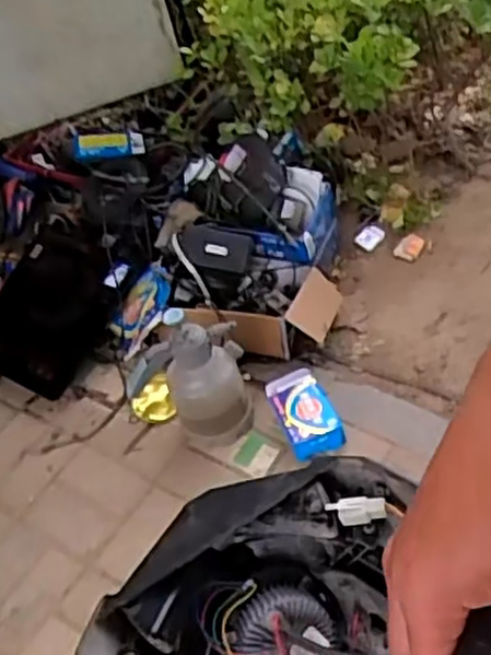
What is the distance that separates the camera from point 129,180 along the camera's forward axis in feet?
6.477

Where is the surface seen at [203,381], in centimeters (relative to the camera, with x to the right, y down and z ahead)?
(-7.6, 10.3, 150.8)

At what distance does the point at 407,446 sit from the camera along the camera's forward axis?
5.026ft

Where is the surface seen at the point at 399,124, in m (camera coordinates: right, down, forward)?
(0.467, -0.614, 2.277)

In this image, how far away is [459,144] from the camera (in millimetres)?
2215

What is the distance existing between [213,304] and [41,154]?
761 mm

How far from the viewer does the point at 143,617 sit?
0.483 metres

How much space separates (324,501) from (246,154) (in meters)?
1.490

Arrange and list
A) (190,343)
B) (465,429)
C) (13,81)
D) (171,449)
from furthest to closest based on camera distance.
1. (13,81)
2. (171,449)
3. (190,343)
4. (465,429)

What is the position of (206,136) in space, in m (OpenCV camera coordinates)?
(-0.099, -0.517, 2.115)

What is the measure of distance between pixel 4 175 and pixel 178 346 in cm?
82.1

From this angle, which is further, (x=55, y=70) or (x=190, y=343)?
(x=55, y=70)

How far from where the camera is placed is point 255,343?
170.3cm

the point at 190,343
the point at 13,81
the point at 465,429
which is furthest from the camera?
the point at 13,81

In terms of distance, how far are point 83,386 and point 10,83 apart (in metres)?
0.697

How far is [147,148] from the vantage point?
206.5cm

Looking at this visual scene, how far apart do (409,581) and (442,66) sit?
244.2 centimetres

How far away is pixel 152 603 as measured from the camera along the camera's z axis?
0.489 m

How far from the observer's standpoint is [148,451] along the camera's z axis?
1.641 m

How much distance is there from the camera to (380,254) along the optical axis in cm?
198.8

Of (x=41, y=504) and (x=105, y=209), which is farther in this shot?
(x=105, y=209)

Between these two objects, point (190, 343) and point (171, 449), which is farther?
point (171, 449)

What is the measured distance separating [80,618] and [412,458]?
689 mm
